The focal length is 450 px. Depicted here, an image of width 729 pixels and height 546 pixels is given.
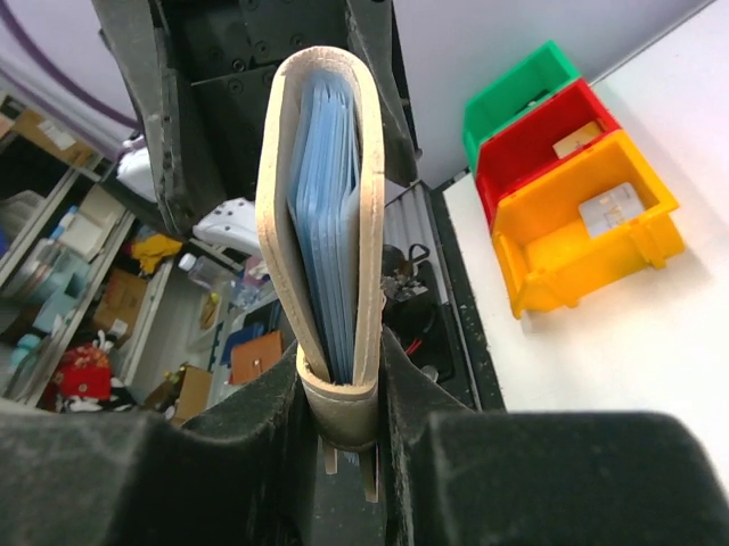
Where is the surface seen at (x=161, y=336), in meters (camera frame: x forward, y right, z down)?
(2.522, -1.171, 0.344)

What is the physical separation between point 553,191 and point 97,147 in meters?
0.654

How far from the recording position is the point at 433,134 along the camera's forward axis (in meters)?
0.728

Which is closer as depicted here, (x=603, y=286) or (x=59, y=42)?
(x=603, y=286)

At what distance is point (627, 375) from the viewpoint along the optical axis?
0.400m

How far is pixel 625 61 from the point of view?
1.974 ft

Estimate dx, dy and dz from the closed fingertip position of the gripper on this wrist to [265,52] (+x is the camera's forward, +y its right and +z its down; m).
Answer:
(0.034, -0.036, -0.111)

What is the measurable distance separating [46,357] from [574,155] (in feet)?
6.938

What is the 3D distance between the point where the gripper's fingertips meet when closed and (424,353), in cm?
44.2

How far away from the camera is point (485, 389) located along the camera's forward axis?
0.498 m

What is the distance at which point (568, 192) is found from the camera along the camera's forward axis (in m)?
0.489

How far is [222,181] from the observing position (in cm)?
18.8

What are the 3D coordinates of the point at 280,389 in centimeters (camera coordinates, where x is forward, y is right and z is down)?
(9.1, -1.8, 2.3)

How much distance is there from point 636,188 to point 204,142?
1.460 feet

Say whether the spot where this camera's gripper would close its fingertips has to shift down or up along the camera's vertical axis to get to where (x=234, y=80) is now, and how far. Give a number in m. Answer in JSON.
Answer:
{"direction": "up", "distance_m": 0.099}

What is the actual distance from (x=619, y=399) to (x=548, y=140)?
1.104 ft

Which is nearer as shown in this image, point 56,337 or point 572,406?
point 572,406

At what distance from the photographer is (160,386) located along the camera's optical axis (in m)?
2.248

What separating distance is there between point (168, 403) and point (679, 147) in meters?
2.276

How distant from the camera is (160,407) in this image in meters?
2.179

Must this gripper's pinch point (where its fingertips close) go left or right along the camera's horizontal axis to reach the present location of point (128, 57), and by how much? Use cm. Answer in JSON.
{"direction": "left", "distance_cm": 7.4}

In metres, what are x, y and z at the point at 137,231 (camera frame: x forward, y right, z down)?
(2.569, -1.333, -0.255)

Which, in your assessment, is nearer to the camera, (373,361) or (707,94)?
(373,361)

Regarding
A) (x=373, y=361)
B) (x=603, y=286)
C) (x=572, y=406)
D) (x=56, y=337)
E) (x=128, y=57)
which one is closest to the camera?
(x=373, y=361)

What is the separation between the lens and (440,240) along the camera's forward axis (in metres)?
0.686

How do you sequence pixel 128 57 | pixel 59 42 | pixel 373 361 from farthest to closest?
1. pixel 59 42
2. pixel 128 57
3. pixel 373 361

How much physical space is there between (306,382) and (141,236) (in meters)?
2.793
